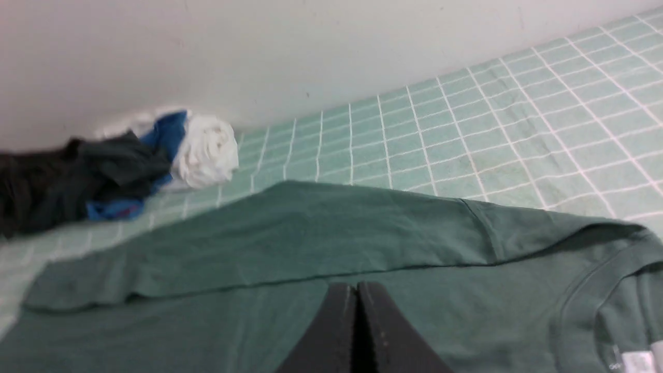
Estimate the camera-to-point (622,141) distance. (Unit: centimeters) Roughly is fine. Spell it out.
Forty-nine centimetres

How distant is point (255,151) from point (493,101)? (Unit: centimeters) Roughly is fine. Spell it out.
Thirty-six centimetres

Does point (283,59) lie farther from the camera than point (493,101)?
Yes

